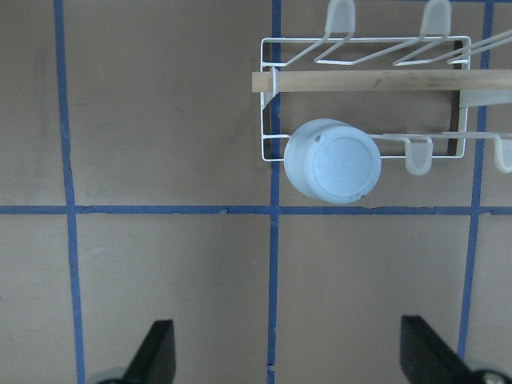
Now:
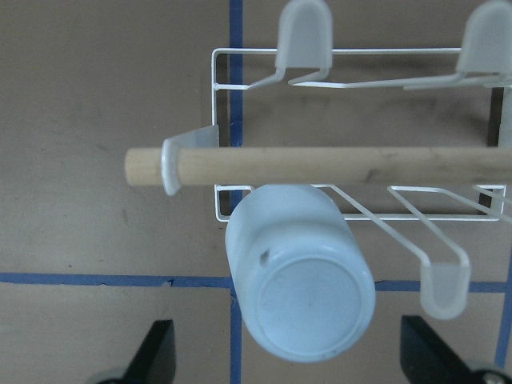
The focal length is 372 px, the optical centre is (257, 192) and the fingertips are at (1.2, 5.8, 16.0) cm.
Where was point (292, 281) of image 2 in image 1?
[333, 151]
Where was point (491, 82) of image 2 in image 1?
[452, 58]
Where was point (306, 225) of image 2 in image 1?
[339, 125]
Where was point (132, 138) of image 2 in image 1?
[201, 102]
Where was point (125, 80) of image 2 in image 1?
[197, 61]
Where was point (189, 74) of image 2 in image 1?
[243, 57]
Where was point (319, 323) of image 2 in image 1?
[349, 177]
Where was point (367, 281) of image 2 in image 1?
[375, 151]
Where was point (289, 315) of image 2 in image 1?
[331, 172]
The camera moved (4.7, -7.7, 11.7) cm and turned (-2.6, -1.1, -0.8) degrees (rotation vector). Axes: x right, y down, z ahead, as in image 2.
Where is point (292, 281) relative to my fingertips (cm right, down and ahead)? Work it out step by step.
Match in image 1: (333, 151)
Lens distortion: small
Without the rotation = (333, 151) rotated by (2.6, 1.1, 0.8) degrees = (342, 135)
Shift in y = 135 - 281 = -146 px
Pixels from centre = 135 - 192 = -57 px
Depth = (focal length * move down - pixels from centre * move ahead) / shift = (372 * (-7.7) - (-57) * 11.7) / (-146) = (-2864.4 - (-666.9)) / (-146) = -2197.5 / (-146) = 15.1 cm
Right of the camera = (x - centre x) * depth / focal length = (292 - 257) * 15.1 / 372 = 1.4 cm
Down from the camera = (y - centre y) * depth / focal length = (281 - 192) * 15.1 / 372 = 3.6 cm
Offset = (right, down, depth) - fingertips = (1.4, 3.6, 15.1) - (1.2, 5.8, 16.0) = (0.2, -2.2, -0.9) cm
Would the fingertips close on that exact spot? no
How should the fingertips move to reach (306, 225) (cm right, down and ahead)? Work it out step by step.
Match in image 1: (339, 125)
Lens distortion: small
Without the rotation = (339, 125) rotated by (2.6, 1.1, 0.8) degrees = (348, 108)
Shift in y = 108 - 225 = -117 px
Pixels from centre = 108 - 192 = -84 px
Depth = (focal length * move down - pixels from centre * move ahead) / shift = (372 * (-7.7) - (-84) * 11.7) / (-117) = (-2864.4 - (-982.8)) / (-117) = -1881.6 / (-117) = 16.1 cm
Right of the camera = (x - centre x) * depth / focal length = (306 - 257) * 16.1 / 372 = 2.1 cm
Down from the camera = (y - centre y) * depth / focal length = (225 - 192) * 16.1 / 372 = 1.4 cm
Offset = (right, down, depth) - fingertips = (2.1, 1.4, 16.1) - (1.2, 5.8, 16.0) = (0.9, -4.4, 0.1) cm
Would the fingertips close on that exact spot? no
